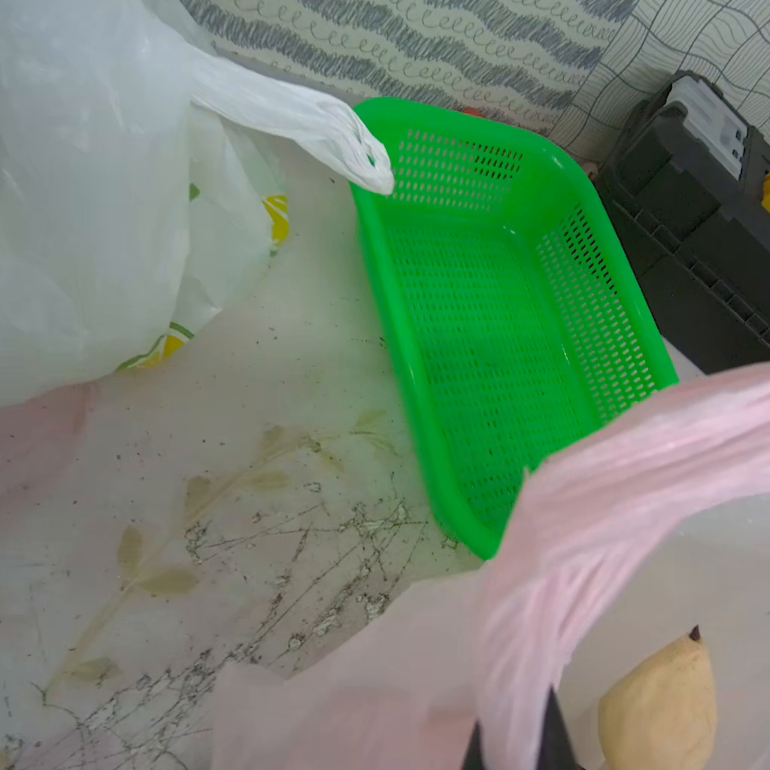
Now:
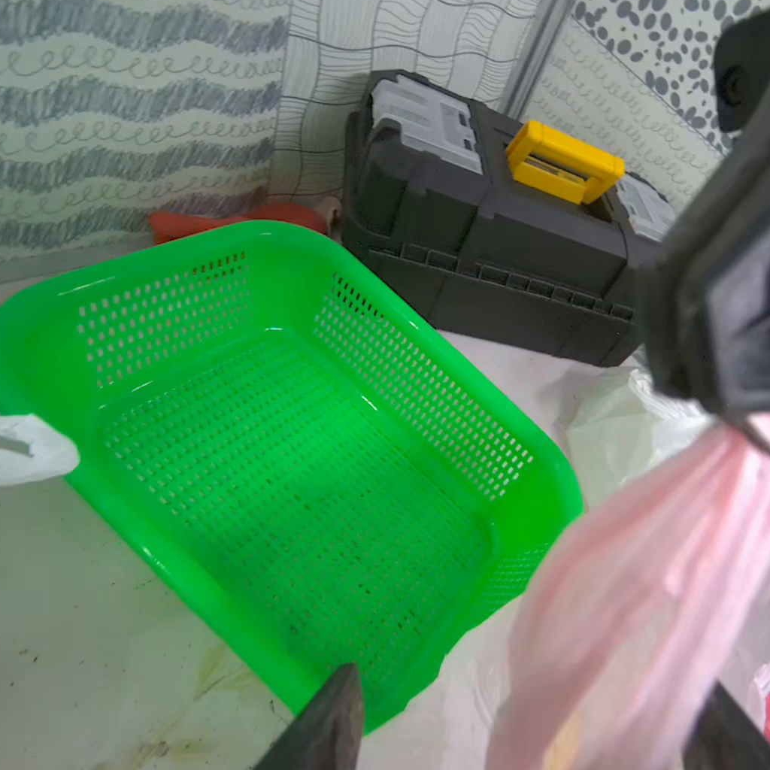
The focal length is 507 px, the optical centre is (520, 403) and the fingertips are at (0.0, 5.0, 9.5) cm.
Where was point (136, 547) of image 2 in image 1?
[382, 300]
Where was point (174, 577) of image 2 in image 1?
[400, 334]
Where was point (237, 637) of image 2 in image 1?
[421, 402]
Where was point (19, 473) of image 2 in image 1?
[362, 172]
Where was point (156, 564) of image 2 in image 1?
[391, 318]
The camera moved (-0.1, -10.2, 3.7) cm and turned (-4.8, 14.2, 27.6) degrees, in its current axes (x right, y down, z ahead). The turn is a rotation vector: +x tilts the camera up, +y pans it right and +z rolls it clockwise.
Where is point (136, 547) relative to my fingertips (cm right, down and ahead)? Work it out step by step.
Same point in image 1: (382, 300)
Lens distortion: small
Corrected for the turn = (382, 300) rotated by (4.8, -14.2, -27.6) degrees = (186, 361)
Parallax in y = 361 − 547 = -186 px
Pixels from centre = 361 − 403 = -42 px
Depth = (focal length × move down − pixels from centre × move ahead) / parallax = (507 × (-10.2) − (-42) × 3.7) / (-186) = (-5171.4 − (-155.4)) / (-186) = -5016 / (-186) = 27.0 cm
Right of the camera ≈ -20.4 cm
Down from the camera ≈ 7.2 cm
From the fingertips = (right, down, depth) − fingertips = (-20.4, 7.2, 27.0) − (0.0, 5.0, 9.5) = (-20.4, 2.2, 17.5) cm
Between the fingers? no
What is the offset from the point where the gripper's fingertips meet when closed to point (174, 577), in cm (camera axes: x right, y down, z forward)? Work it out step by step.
Same point in image 1: (400, 334)
Lens distortion: small
Corrected for the turn = (400, 334) rotated by (4.8, -14.2, -27.6) degrees = (227, 386)
Parallax in y = 386 − 577 = -191 px
Pixels from centre = 386 − 403 = -17 px
Depth = (focal length × move down − pixels from centre × move ahead) / parallax = (507 × (-10.2) − (-17) × 3.7) / (-191) = (-5171.4 − (-62.9)) / (-191) = -5108.5 / (-191) = 26.7 cm
Right of the camera ≈ -18.2 cm
Down from the camera ≈ 8.6 cm
From the fingertips = (right, down, depth) − fingertips = (-18.2, 8.6, 26.7) − (0.0, 5.0, 9.5) = (-18.2, 3.6, 17.2) cm
Between the fingers? no
